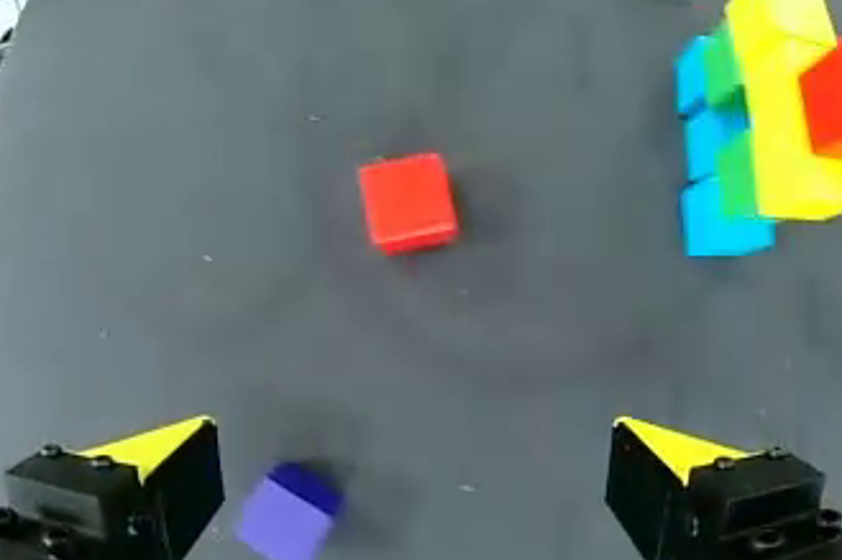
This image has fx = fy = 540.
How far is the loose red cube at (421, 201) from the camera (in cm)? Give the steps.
Physical size ≈ 3.3 cm
Endpoints: (362, 211), (453, 196)
Apparent size = √((453 - 362)² + (211 - 196)²) = 92 px
Distance from the camera = focal length · physical size / apparent size = 540 · 3.3 / 92 = 19.4 cm
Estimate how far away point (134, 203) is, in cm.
22.4
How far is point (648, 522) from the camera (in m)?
0.084
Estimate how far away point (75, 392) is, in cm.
20.8
